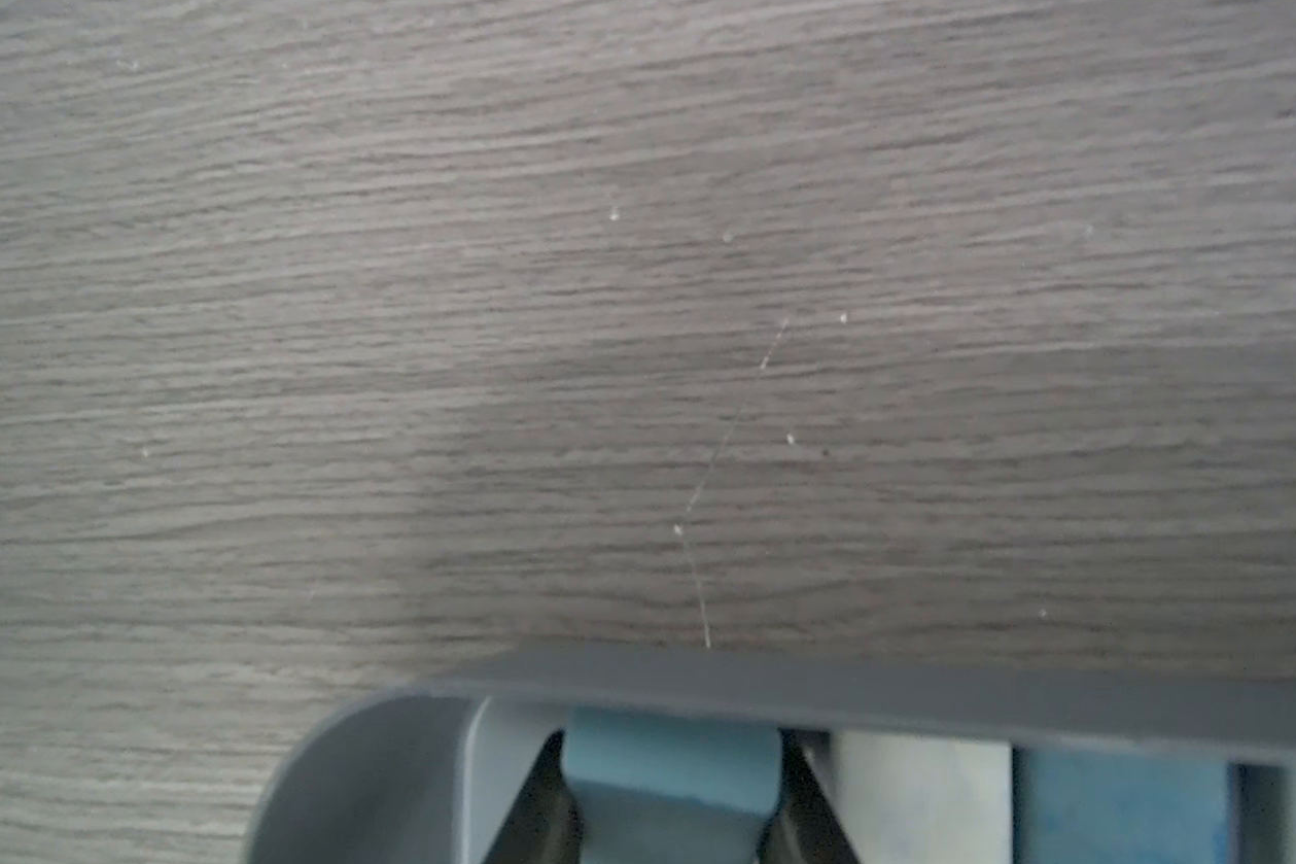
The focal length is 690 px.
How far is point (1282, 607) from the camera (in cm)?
10.1
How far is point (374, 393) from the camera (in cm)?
13.1
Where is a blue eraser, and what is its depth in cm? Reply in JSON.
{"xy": [665, 833], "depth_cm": 7.9}
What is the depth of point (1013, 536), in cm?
10.8
